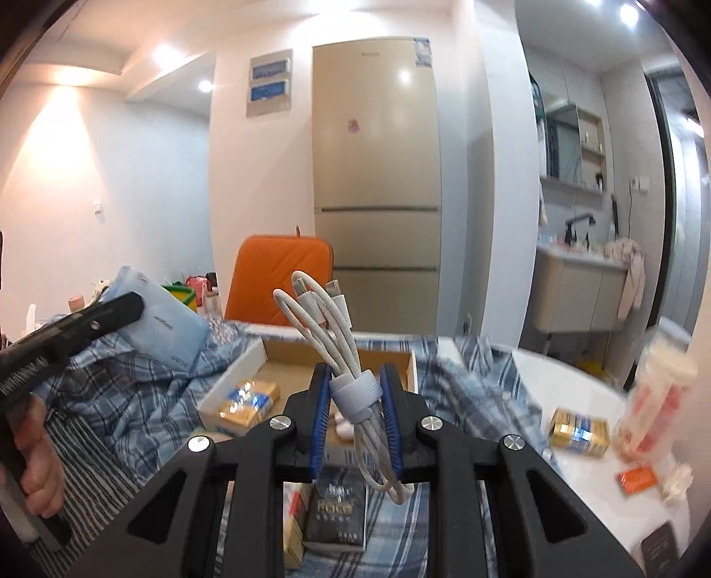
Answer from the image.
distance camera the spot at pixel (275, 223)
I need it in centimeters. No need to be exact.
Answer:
163
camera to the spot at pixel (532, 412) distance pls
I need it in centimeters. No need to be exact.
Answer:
26
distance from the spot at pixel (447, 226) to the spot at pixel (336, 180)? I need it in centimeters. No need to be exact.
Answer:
79
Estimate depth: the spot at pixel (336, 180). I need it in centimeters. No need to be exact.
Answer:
102
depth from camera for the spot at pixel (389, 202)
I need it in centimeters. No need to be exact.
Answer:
102
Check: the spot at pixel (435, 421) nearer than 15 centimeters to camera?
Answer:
yes
